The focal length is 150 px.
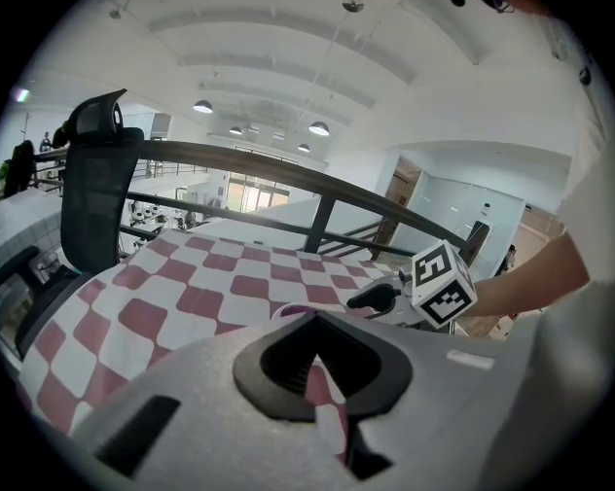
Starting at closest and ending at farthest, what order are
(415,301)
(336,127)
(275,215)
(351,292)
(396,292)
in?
1. (415,301)
2. (396,292)
3. (351,292)
4. (275,215)
5. (336,127)

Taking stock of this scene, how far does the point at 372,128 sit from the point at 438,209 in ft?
8.609

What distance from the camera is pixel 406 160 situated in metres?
2.965

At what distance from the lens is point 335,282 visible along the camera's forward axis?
0.431 m

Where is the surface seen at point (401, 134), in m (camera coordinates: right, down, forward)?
(1.723, -2.051, 2.033)

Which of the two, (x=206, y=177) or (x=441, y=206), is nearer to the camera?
(x=441, y=206)

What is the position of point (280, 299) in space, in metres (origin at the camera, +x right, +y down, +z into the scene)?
(-0.059, 0.121, 0.314)

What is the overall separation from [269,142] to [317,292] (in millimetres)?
6135

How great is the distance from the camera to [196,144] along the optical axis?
37.2 centimetres

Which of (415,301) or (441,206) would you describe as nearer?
(415,301)

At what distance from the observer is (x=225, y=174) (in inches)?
209.97

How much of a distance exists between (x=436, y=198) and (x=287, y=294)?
14.685ft

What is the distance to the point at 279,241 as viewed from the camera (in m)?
2.051

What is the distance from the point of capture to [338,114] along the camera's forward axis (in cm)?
362.1

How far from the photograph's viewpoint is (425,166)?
2794 mm

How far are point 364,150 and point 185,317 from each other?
14.411 feet

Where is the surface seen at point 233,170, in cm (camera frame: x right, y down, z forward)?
(-25.7, -25.6, 44.4)

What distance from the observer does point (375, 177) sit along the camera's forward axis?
10.080ft

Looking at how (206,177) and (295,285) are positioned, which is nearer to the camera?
(295,285)

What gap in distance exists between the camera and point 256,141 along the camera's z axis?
469.8cm

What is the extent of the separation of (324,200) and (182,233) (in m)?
0.519

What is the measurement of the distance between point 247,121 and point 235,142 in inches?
37.20

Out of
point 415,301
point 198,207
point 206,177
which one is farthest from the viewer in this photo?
point 206,177
